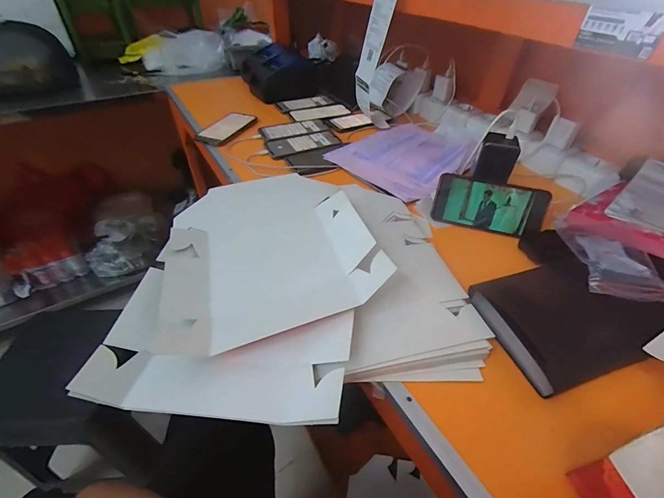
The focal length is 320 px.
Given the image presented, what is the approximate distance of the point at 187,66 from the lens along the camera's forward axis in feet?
3.910

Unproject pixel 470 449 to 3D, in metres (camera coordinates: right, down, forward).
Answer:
(0.142, 0.206, 0.329)

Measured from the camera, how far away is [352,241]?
1.375 ft

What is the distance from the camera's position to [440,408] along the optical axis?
1.152 feet

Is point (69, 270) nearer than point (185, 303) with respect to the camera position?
No

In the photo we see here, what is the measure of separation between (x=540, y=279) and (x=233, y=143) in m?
0.679

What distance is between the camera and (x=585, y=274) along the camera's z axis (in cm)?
39.6

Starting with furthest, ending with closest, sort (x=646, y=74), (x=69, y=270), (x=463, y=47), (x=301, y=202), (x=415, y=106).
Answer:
(x=69, y=270) > (x=415, y=106) > (x=463, y=47) > (x=646, y=74) > (x=301, y=202)

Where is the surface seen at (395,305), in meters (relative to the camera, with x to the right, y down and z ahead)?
(0.078, 0.069, 0.389)

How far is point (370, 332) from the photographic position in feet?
1.178

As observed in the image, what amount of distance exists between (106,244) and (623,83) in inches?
69.00

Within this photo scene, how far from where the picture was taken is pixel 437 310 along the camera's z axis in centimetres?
39.0

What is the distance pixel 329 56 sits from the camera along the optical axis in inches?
46.35

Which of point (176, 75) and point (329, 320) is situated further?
point (176, 75)

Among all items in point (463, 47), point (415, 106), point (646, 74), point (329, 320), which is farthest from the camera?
point (415, 106)

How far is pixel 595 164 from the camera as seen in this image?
2.027 feet

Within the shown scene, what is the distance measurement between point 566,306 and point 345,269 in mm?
262

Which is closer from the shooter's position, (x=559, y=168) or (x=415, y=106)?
(x=559, y=168)

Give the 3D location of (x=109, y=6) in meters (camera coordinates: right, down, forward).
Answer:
(-0.760, -0.831, 1.098)

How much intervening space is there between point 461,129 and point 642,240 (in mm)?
440

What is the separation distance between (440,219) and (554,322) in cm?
23.8

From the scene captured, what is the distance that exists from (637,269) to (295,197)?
0.481 metres

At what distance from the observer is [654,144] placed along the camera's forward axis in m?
0.644
